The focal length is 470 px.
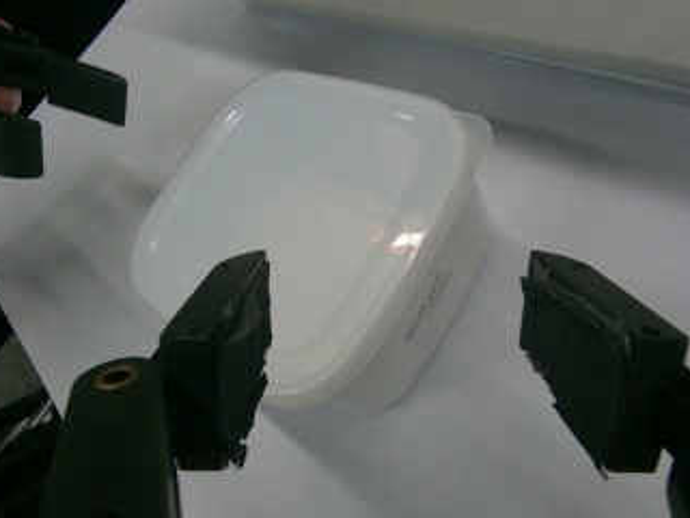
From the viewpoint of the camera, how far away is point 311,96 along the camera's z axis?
0.609ft

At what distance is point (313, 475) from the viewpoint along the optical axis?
19.3 cm

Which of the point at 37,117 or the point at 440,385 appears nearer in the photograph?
the point at 440,385

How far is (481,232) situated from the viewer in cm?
19.8

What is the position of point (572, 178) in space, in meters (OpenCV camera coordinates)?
(0.096, -0.034, 0.195)

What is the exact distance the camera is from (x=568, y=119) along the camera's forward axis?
20.6cm

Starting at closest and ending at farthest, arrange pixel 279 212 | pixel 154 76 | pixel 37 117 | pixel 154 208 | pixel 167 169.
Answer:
pixel 279 212 < pixel 154 208 < pixel 167 169 < pixel 154 76 < pixel 37 117

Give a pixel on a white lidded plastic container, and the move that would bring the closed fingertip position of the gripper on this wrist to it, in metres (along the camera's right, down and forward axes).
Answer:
(311,203), offset (-0.023, -0.026, 0.051)

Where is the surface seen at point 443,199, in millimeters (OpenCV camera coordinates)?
(29, -18, 138)

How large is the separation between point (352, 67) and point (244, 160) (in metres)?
0.128

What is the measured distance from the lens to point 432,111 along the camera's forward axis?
155 mm

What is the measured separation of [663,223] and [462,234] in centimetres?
7.4

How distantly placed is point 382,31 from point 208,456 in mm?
273

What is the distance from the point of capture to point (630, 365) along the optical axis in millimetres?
67

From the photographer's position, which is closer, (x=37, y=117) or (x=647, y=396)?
(x=647, y=396)

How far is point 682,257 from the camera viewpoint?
0.540ft

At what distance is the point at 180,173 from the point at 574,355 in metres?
0.176

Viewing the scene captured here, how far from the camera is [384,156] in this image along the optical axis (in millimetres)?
157
